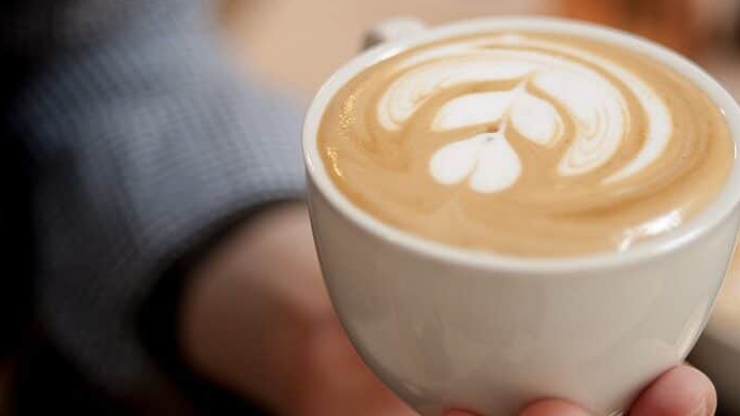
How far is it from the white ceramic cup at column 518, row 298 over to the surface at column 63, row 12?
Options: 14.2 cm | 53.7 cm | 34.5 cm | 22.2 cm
34.5 cm
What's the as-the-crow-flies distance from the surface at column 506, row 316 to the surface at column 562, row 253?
1.9 cm
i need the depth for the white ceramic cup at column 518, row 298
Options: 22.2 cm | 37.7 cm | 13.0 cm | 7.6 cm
37.7 cm
